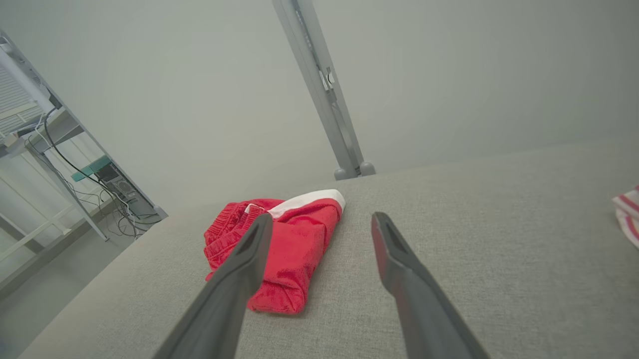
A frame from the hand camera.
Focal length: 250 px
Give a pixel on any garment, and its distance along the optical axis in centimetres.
(284, 249), 23.8 centimeters

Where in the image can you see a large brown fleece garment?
I can't see the large brown fleece garment here.

